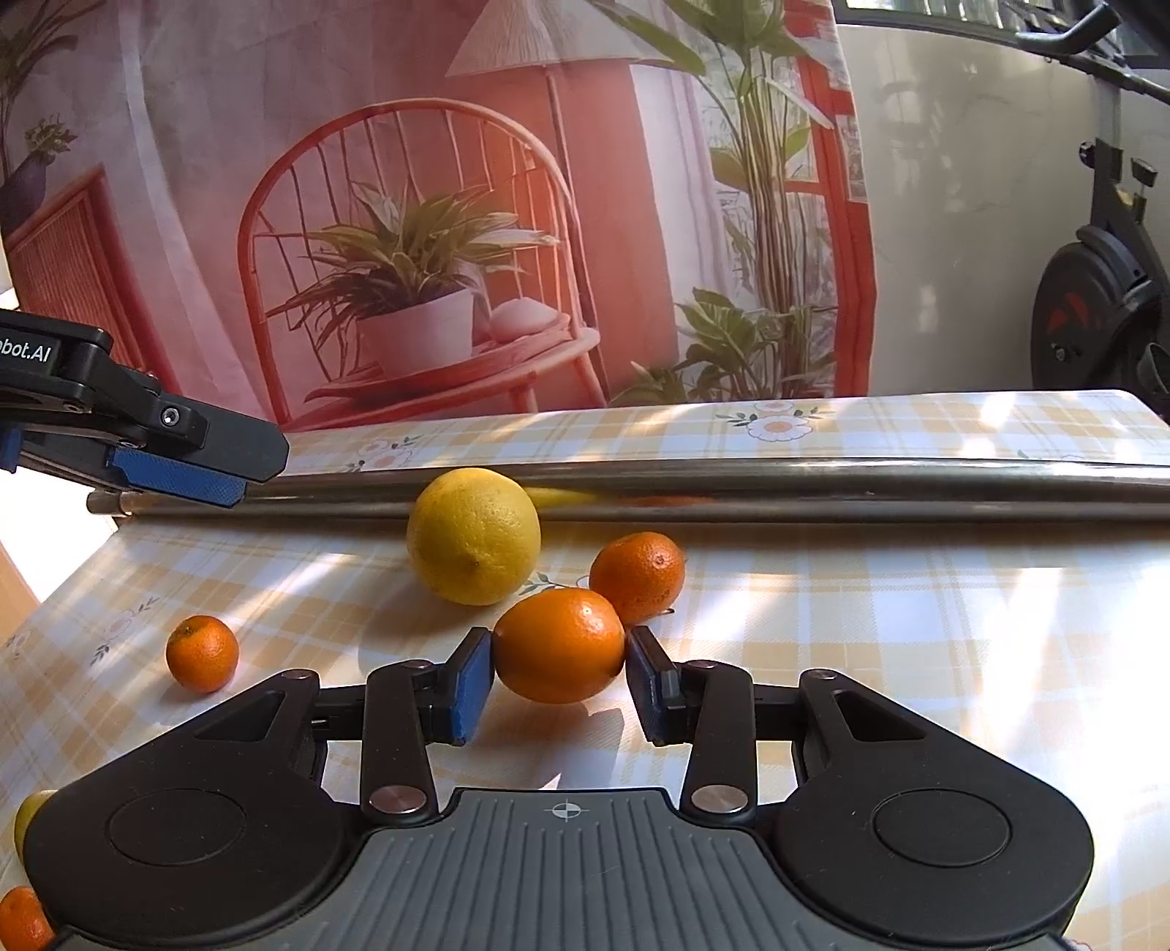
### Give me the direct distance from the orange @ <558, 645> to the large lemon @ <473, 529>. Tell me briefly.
Close to 0.083 meters.

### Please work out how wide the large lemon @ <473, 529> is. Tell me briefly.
Around 0.054 meters, I'd say.

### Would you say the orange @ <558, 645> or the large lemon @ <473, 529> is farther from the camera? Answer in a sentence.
The large lemon is the more distant one.

